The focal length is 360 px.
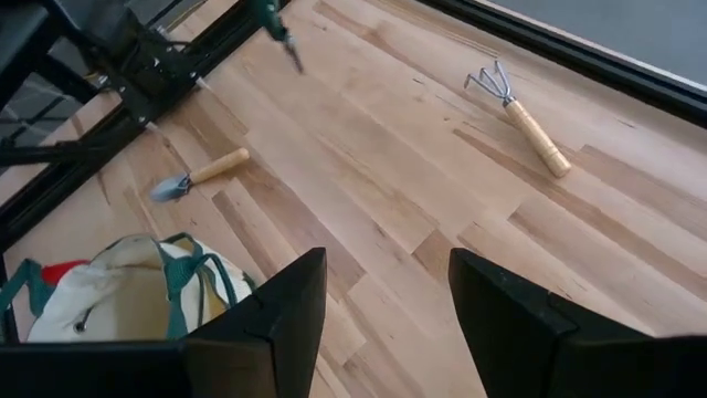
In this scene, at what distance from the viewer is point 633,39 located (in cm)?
37.2

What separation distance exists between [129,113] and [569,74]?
2.105ft

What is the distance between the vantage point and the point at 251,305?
0.225 feet

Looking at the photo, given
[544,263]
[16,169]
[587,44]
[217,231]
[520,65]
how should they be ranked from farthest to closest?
[16,169]
[217,231]
[520,65]
[587,44]
[544,263]

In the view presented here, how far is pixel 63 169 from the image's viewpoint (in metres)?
0.59

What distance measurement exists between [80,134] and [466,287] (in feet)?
2.56

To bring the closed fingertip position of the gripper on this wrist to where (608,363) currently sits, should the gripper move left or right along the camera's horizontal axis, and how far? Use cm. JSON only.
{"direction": "right", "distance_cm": 2.3}

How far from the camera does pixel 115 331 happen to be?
12.99 inches

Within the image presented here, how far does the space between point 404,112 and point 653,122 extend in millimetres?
253

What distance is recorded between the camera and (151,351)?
34 millimetres

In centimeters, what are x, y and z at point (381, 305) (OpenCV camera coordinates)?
(2.1, 10.5, 35.2)

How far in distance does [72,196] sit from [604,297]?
0.74m

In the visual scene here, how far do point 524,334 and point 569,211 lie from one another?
12.45 inches

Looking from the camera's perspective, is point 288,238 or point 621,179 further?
point 288,238

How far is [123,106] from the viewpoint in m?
0.61

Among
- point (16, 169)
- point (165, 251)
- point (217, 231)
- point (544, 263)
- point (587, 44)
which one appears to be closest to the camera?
point (165, 251)

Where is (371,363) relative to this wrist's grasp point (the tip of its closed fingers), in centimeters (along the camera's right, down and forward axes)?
(0.0, 13.4, 22.3)

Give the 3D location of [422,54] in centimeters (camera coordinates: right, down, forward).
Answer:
(8.3, -19.2, 47.3)

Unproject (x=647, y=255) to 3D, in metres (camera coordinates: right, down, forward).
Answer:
(0.245, 0.048, 0.301)

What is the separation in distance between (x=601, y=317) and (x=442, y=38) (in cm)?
47.8

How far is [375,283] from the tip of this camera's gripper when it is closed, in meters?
0.26

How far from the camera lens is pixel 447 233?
36.1 centimetres

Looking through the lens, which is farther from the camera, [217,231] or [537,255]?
[217,231]

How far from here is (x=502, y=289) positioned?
0.248 feet

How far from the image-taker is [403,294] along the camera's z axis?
350 mm

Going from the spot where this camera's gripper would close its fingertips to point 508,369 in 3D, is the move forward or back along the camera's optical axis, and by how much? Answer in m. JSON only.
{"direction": "back", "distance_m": 0.036}

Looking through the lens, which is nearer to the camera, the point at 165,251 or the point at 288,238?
the point at 165,251
